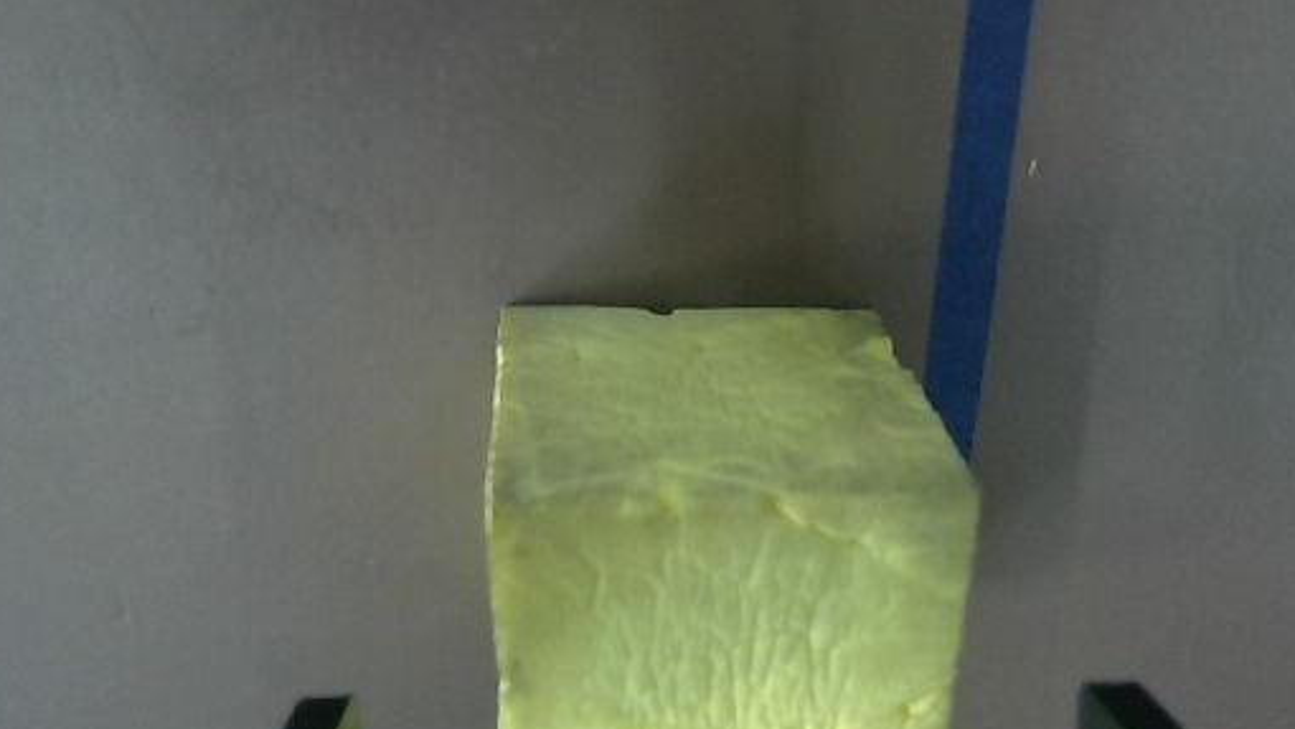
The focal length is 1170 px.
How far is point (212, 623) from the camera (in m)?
0.217
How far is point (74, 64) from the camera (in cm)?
18.1
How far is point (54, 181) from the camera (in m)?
0.187
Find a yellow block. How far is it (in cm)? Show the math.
Pixel: (719, 623)
Endpoints: (491, 593), (966, 593)
Size in the image = 966 - 491 = 475 px
Physical size: about 5.8 cm
Distance = focal length * physical size / size in the image = 1170 * 5.8 / 475 = 14.3 cm
